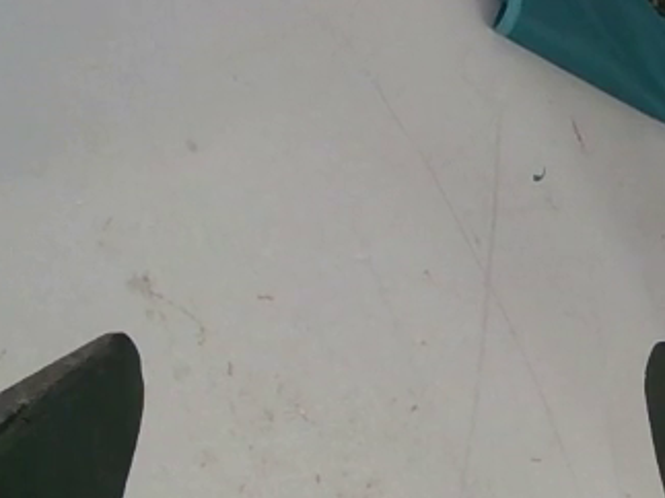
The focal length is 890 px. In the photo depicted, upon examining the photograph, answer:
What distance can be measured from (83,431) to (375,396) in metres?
0.300

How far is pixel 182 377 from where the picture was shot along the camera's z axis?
1.252 ft

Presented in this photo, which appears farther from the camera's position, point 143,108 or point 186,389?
point 143,108

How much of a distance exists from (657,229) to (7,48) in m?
0.377

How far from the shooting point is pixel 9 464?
4.10 inches

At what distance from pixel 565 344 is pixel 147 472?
0.236m

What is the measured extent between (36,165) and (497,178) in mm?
242

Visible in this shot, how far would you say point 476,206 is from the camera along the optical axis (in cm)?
47.7

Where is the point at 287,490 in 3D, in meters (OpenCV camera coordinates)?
(-0.019, 0.105, 0.387)

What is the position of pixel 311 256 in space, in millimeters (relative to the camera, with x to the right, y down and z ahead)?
(-9, 4, 425)

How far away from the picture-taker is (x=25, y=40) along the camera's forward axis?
394 mm

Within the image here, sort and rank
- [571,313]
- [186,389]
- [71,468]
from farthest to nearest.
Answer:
[571,313]
[186,389]
[71,468]

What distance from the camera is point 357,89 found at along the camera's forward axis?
0.464 m

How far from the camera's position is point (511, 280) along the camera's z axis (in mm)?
474

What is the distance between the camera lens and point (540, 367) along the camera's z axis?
46.6 centimetres

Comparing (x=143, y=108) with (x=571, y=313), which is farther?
(x=571, y=313)

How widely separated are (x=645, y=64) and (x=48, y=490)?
0.506m

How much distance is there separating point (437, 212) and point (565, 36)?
0.146 meters

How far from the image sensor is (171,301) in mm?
389

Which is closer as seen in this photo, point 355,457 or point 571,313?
point 355,457

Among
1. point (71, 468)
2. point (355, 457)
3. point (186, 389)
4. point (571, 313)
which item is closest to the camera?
point (71, 468)

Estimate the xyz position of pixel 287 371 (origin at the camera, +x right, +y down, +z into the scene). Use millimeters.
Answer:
(-20, 56, 403)

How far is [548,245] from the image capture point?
49.2cm
